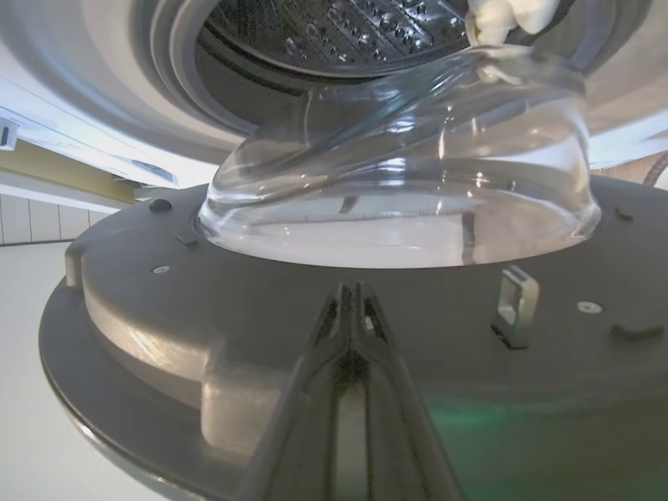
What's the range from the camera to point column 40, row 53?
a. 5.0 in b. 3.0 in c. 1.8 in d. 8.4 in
d

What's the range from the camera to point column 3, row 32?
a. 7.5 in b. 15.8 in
a

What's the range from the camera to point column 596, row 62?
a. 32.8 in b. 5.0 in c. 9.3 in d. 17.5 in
c

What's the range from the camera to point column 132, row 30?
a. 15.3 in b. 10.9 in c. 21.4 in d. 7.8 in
d

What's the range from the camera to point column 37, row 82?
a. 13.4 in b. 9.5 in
b

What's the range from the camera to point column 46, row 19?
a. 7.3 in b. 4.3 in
a

